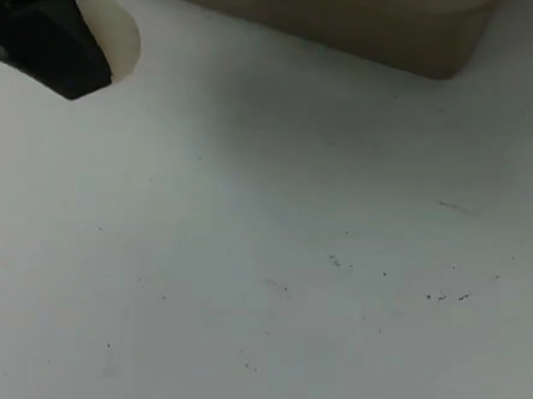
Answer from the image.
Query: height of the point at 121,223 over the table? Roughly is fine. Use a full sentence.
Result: Measured up from the table, the point at 121,223 is at 0.00 metres.
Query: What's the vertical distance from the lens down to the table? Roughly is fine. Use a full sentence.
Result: The camera is 0.44 metres above the table.
